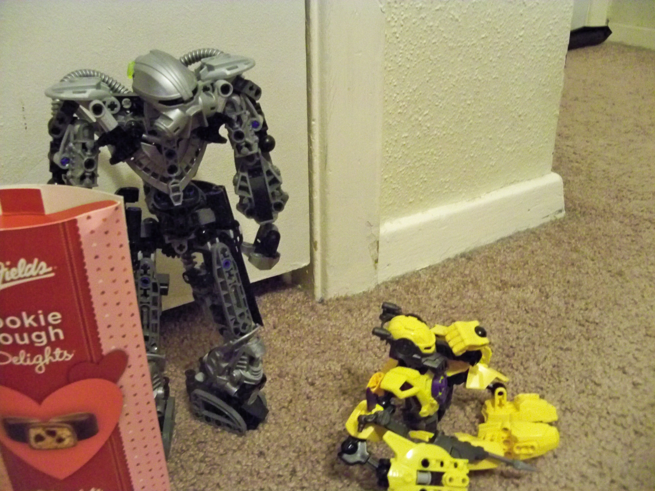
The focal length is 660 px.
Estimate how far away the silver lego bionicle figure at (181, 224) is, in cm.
35.5
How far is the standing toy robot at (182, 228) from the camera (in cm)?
35.5
